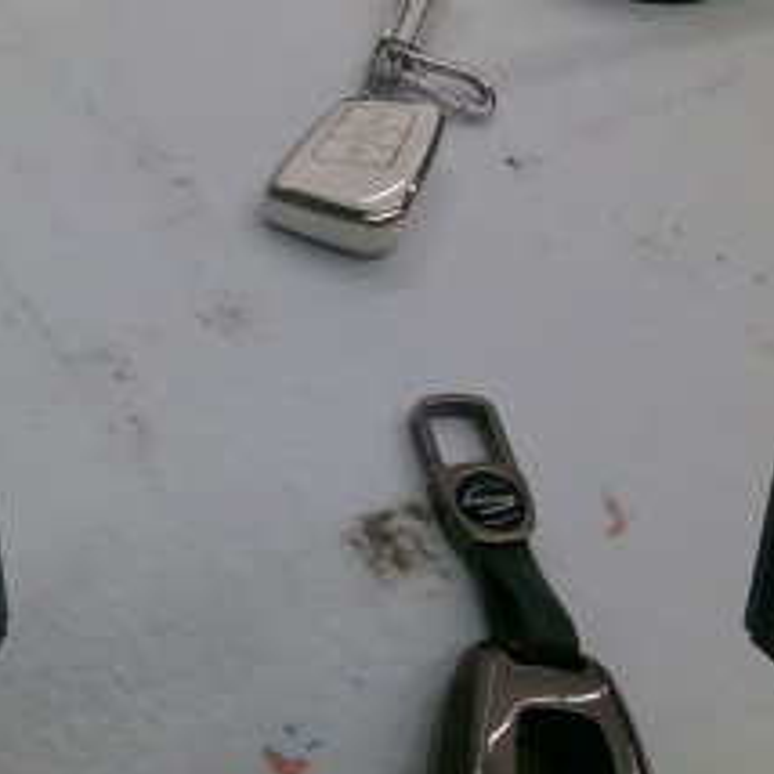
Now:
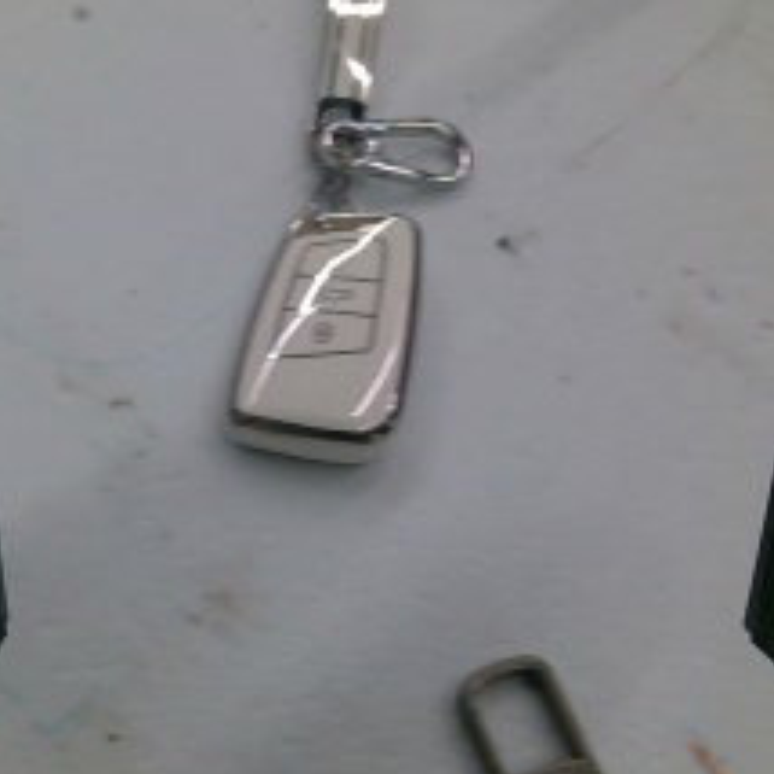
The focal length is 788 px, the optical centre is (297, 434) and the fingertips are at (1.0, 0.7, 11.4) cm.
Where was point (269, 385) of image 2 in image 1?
[303, 174]
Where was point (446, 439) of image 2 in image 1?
[438, 263]
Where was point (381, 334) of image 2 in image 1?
[401, 159]
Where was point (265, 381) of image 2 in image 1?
[301, 172]
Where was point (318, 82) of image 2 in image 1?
[385, 31]
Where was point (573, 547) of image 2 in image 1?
[528, 350]
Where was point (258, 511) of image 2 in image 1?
[274, 269]
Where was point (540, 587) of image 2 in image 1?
[495, 367]
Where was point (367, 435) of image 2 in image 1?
[375, 222]
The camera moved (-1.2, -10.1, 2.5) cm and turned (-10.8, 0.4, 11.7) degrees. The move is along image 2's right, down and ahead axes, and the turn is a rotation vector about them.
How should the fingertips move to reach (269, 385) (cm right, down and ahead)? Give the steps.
Match in image 1: (303, 174)
Lens distortion: small
Without the rotation = (303, 174) rotated by (10.8, -0.4, -11.7) degrees = (224, 2)
Parallax in y = 2 - 385 = -383 px
Pixels from centre = 2 - 434 = -432 px
Depth = (focal length * move down - pixels from centre * move ahead) / parallax = (788 * (-10.1) - (-432) * 2.5) / (-383) = (-7958.8 - (-1080)) / (-383) = -6878.8 / (-383) = 18.0 cm
Right of the camera = (x - centre x) * depth / focal length = (269 - 297) * 18.0 / 788 = -0.6 cm
Down from the camera = (y - centre y) * depth / focal length = (385 - 434) * 18.0 / 788 = -1.1 cm
Offset = (right, down, depth) - fingertips = (-0.6, -1.1, 18.0) - (1.0, 0.7, 11.4) = (-1.6, -1.8, 6.6) cm
Is that point where the fingertips would close? no
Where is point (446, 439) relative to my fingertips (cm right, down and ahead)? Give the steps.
Match in image 1: (438, 263)
Lens distortion: small
Without the rotation = (438, 263) rotated by (10.8, -0.4, -11.7) degrees = (386, 73)
Parallax in y = 73 - 439 = -366 px
Pixels from centre = 73 - 434 = -361 px
Depth = (focal length * move down - pixels from centre * move ahead) / parallax = (788 * (-10.1) - (-361) * 2.5) / (-366) = (-7958.8 - (-902.5)) / (-366) = -7056.3 / (-366) = 19.3 cm
Right of the camera = (x - centre x) * depth / focal length = (446 - 297) * 19.3 / 788 = 3.6 cm
Down from the camera = (y - centre y) * depth / focal length = (439 - 434) * 19.3 / 788 = 0.1 cm
Offset = (right, down, depth) - fingertips = (3.6, 0.1, 19.3) - (1.0, 0.7, 11.4) = (2.6, -0.6, 7.9) cm
Is that point where the fingertips would close? no
